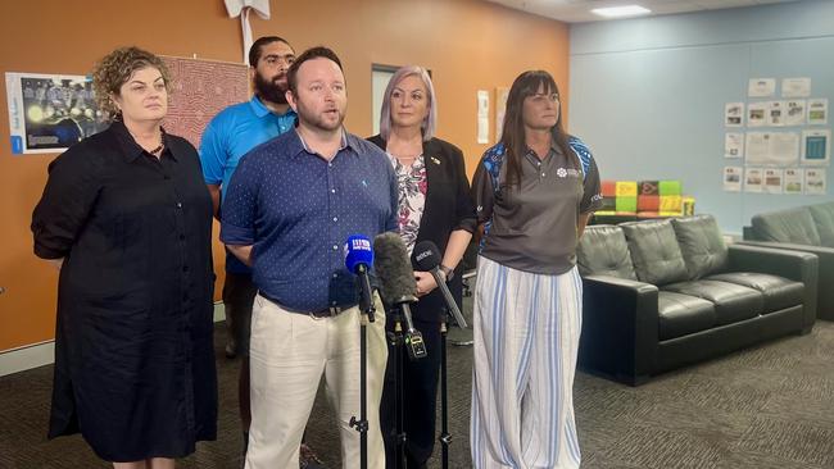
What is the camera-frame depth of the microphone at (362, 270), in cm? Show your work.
Edge pixels: (368, 238), (369, 321)
Actual span parallel to the image plane ~ 20.2 cm
Span in pixels = sqrt((369 - 368)**2 + (321 - 238)**2) = 83 px
Focal length ~ 690 px
Depth = focal length * actual span / span in pixels = 690 * 20.2 / 83 = 167.9 cm
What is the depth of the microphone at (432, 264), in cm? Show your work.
Edge pixels: (427, 240), (461, 328)
Actual span parallel to the image plane ~ 25.7 cm
Span in pixels = sqrt((461 - 427)**2 + (328 - 240)**2) = 94 px
Depth = focal length * actual span / span in pixels = 690 * 25.7 / 94 = 188.6 cm
